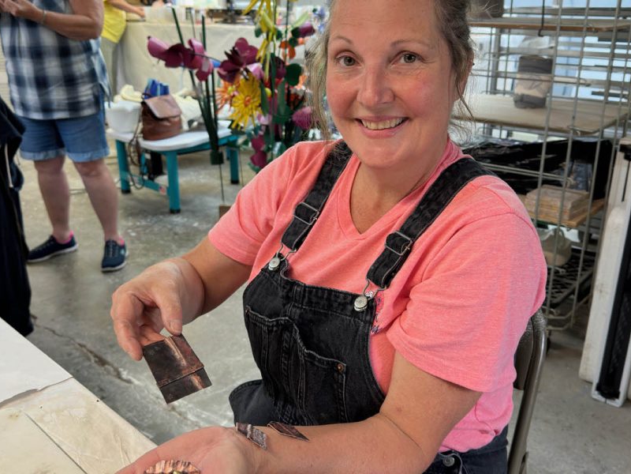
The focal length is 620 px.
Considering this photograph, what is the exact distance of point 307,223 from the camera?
1.15 metres

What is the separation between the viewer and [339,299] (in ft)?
3.47

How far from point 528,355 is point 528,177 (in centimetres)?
183

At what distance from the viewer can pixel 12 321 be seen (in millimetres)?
2384

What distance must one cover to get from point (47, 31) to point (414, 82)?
7.92ft

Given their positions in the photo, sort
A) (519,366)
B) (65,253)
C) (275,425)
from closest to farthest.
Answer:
(275,425)
(519,366)
(65,253)

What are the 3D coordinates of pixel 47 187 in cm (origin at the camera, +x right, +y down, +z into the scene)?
(-141, -26, 329)

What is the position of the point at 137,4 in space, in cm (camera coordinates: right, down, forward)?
(-182, -237, 638)

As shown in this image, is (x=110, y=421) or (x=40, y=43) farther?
(x=40, y=43)

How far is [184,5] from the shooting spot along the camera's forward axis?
19.2 ft

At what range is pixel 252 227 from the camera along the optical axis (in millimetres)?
1255

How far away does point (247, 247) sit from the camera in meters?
1.27

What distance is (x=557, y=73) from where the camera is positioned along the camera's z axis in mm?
3887

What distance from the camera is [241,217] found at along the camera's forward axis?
1264 millimetres

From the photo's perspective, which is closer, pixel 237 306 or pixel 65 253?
pixel 237 306

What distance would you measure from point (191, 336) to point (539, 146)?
5.85 ft

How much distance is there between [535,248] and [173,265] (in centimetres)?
68

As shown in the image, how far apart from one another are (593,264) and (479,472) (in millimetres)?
2220

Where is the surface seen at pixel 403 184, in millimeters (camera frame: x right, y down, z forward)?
(154, -92, 1089)

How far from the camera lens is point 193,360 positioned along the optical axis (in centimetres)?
93

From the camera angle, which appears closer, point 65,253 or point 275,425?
point 275,425

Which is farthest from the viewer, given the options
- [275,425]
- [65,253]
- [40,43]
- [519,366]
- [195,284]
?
[65,253]

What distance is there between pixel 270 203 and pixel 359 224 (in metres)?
0.20
